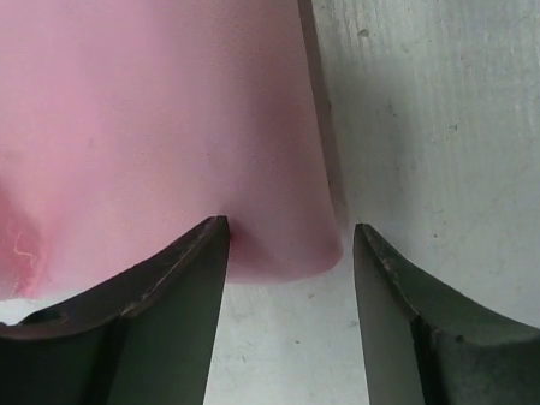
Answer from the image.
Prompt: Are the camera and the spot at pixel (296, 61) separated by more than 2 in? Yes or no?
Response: Yes

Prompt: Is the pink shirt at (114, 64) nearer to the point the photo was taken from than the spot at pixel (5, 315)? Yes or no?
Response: Yes

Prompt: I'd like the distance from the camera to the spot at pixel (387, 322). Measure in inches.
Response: 3.5 in

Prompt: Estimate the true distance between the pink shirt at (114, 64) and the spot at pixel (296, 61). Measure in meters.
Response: 0.057 m

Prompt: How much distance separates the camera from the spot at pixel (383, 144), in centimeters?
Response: 14.8 cm

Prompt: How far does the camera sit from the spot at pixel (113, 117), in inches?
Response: 6.1 in

